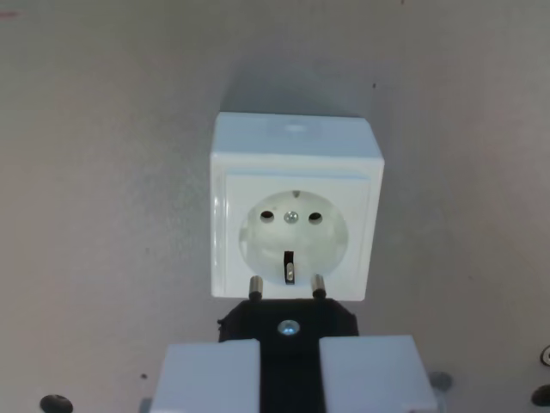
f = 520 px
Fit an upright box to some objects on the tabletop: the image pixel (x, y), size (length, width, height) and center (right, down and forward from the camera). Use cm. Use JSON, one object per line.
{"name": "white power socket", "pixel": [294, 199], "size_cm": [6.2, 6.1, 4.7], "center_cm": [0.6, -0.2, 21.0]}

